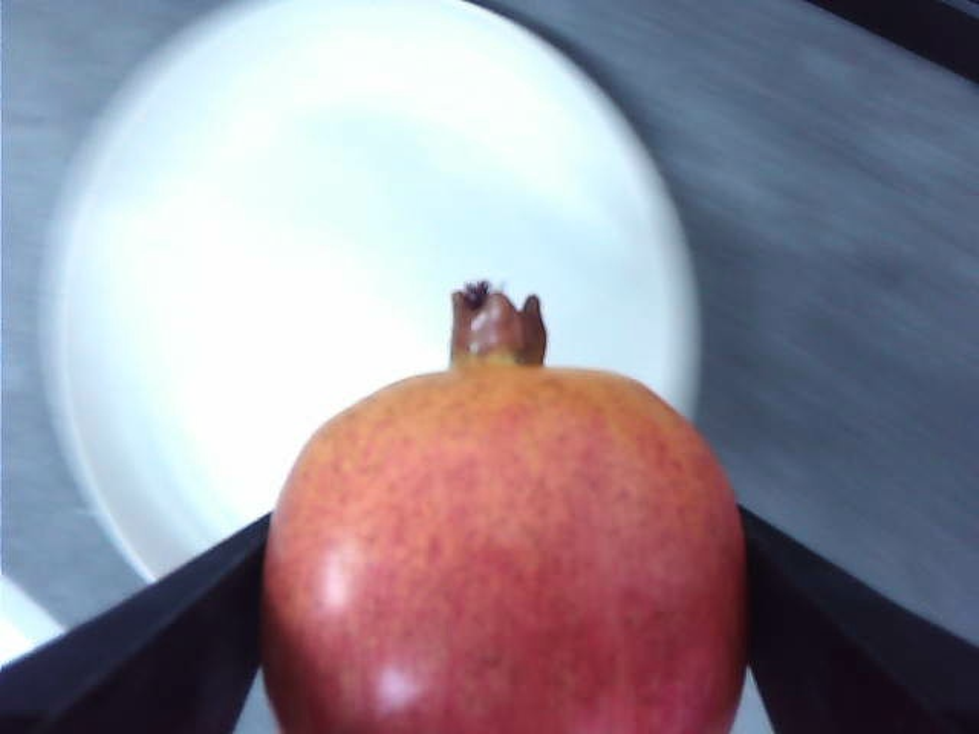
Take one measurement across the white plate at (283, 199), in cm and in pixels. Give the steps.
Physical size ≈ 22.0 cm
Edge pixels: (48, 336), (646, 152)
Apparent size = sqrt((646 - 48)^2 + (336 - 152)^2) = 626 px
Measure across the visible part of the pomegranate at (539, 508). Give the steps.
Physical size ≈ 6.4 cm
Edge pixels: (276, 508), (736, 508)
Apparent size = 736 - 276 = 460 px
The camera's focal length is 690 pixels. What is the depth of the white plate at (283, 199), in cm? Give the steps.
Distance = focal length * physical size / apparent size = 690 * 22.0 / 626 = 24.2 cm
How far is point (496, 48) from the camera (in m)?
0.194
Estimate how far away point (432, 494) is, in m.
0.083
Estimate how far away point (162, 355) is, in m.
0.238
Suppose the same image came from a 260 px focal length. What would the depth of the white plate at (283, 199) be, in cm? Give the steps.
Distance = focal length * physical size / apparent size = 260 * 22.0 / 626 = 9.1 cm
